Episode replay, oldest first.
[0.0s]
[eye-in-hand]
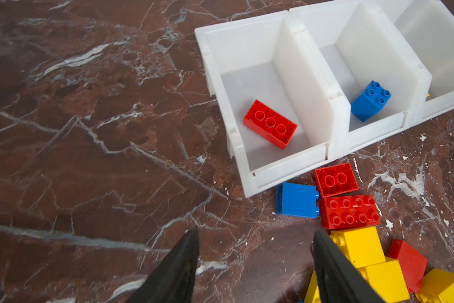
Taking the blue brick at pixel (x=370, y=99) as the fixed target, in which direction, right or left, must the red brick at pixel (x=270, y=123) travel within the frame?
right
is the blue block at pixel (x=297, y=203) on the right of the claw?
yes
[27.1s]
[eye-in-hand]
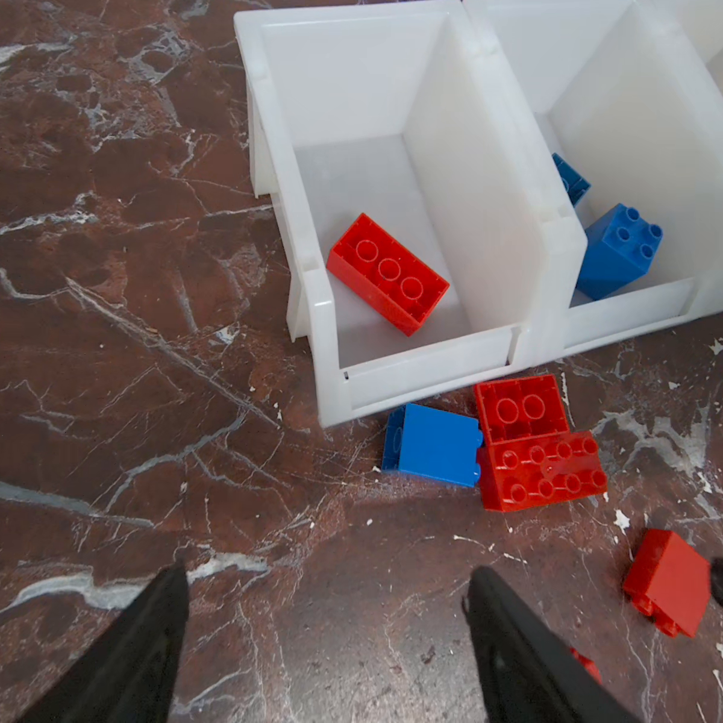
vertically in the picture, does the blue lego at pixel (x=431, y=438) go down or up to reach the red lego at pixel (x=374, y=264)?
up
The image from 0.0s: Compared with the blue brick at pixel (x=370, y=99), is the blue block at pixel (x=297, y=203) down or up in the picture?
down
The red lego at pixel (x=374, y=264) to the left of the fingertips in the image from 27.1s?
no
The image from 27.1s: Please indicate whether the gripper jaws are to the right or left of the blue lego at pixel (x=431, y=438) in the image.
left
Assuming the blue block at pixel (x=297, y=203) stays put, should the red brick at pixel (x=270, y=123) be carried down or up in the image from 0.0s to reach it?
down
